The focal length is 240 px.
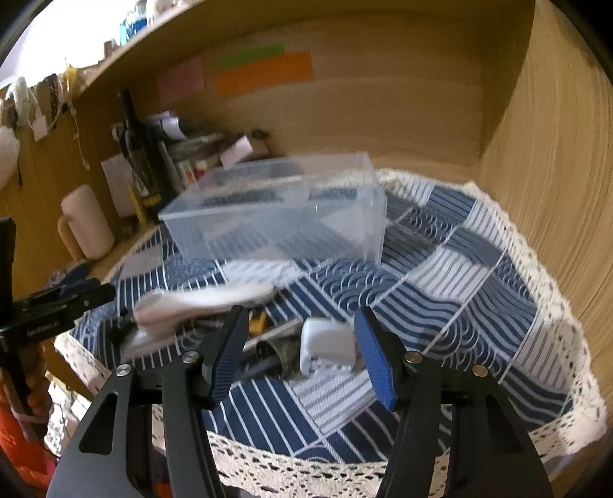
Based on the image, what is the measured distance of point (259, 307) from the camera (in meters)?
0.22

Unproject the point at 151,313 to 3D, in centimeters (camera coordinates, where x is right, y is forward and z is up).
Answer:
(-14.0, 18.4, -5.5)

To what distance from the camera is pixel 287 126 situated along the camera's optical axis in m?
0.42

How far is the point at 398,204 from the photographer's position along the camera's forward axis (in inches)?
13.13

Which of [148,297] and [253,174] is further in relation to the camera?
[253,174]

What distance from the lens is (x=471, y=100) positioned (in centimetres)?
27.0

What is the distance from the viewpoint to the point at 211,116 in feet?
1.42

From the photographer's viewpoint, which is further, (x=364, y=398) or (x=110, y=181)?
(x=110, y=181)

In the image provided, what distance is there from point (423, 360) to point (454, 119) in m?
0.44

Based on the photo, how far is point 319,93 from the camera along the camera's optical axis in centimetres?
36.0

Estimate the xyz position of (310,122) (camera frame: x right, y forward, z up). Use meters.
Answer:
(0.017, 0.403, 0.252)

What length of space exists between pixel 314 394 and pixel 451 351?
0.344ft

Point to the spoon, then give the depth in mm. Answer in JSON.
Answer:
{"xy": [199, 303], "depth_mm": 199}

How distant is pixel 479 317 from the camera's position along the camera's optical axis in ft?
0.51

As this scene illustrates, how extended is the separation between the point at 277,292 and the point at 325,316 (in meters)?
0.06

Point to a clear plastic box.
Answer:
(280, 215)

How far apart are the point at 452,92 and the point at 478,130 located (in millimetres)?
86

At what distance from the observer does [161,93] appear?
0.41 meters

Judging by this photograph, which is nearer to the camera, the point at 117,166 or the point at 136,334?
the point at 136,334
